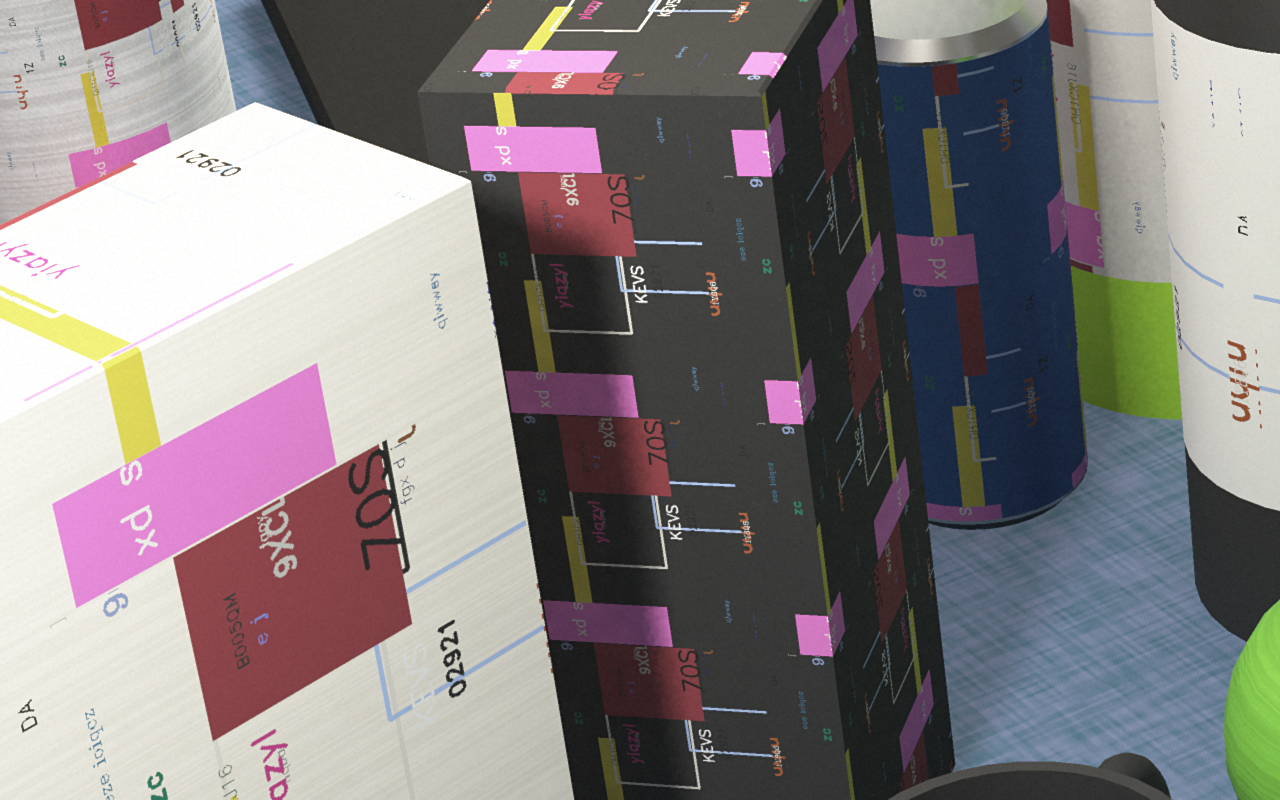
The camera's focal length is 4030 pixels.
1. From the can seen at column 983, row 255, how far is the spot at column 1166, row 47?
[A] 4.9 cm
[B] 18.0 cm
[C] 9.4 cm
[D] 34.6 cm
[C] 9.4 cm
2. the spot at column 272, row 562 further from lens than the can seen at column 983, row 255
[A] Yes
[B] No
[B] No
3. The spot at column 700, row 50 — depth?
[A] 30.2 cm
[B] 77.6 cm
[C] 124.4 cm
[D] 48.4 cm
[B] 77.6 cm
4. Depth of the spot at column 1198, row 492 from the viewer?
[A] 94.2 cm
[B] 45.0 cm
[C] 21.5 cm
[A] 94.2 cm
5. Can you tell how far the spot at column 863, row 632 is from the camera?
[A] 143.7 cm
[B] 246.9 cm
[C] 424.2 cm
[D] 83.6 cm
[D] 83.6 cm
